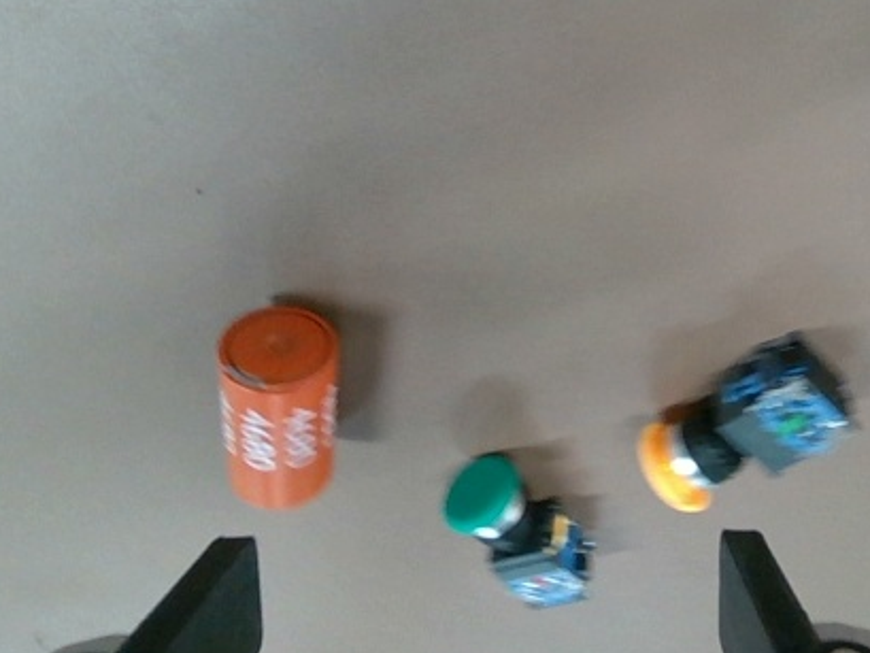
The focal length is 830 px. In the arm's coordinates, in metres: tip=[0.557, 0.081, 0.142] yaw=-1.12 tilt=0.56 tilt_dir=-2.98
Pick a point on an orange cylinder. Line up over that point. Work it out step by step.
Orange cylinder: at (277, 407)
Going straight down, the gripper lands at: (586, 174)
Gap right in the image ≈ -0.113 m
Gap up in the image ≈ -0.086 m
Image right, in the arm's axes = (cos(yaw), sin(yaw)) = (cos(-1.12), sin(-1.12)) = (0.436, -0.900)
Image up, in the arm's axes = (-sin(yaw), cos(yaw)) = (0.900, 0.436)
Move = gap right × image right + gap up × image up = -0.113 × (0.436, -0.900) + (-0.086) × (0.900, 0.436) = (-0.127, 0.064) m
New position = tip + move = (0.557, 0.081) + (-0.127, 0.064) = (0.430, 0.145) m
Length of the move = √((-0.127)² + 0.064²) = 0.142 m
Already lined up (within 0.02 m)? 0.142 ≥ 0.02, so no
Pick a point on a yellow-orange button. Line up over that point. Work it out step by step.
Yellow-orange button: at (749, 424)
Going straight down, the gripper lands at: (586, 174)
Gap right in the image ≈ 0.065 m
Gap up in the image ≈ -0.085 m
Image right, in the arm's axes = (cos(yaw), sin(yaw)) = (cos(-1.12), sin(-1.12)) = (0.436, -0.900)
Image up, in the arm's axes = (-sin(yaw), cos(yaw)) = (0.900, 0.436)
Move = gap right × image right + gap up × image up = 0.065 × (0.436, -0.900) + (-0.085) × (0.900, 0.436) = (-0.048, -0.096) m
New position = tip + move = (0.557, 0.081) + (-0.048, -0.096) = (0.509, -0.015) m
Length of the move = √((-0.048)² + (-0.096)²) = 0.107 m
Already lined up (within 0.02 m)? 0.107 ≥ 0.02, so no
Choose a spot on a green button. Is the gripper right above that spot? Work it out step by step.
Green button: at (513, 524)
Going straight down, the gripper lands at: (586, 174)
Gap right in the image ≈ -0.028 m
Gap up in the image ≈ -0.163 m
Image right, in the arm's axes = (cos(yaw), sin(yaw)) = (cos(-1.12), sin(-1.12)) = (0.436, -0.900)
Image up, in the arm's axes = (-sin(yaw), cos(yaw)) = (0.900, 0.436)
Move = gap right × image right + gap up × image up = -0.028 × (0.436, -0.900) + (-0.163) × (0.900, 0.436) = (-0.159, -0.046) m
New position = tip + move = (0.557, 0.081) + (-0.159, -0.046) = (0.398, 0.035) m
Length of the move = √((-0.159)² + (-0.046)²) = 0.166 m
Lined up (within 0.02 m)? 0.166 ≥ 0.02, so no
